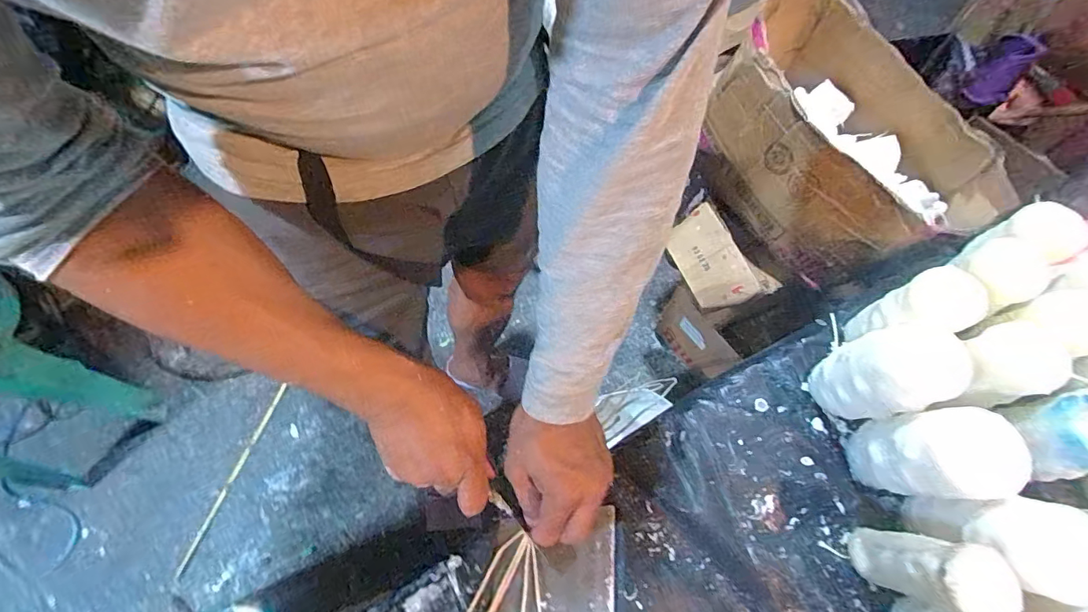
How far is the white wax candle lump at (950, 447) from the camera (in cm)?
37.0
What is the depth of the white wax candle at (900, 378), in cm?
40.5
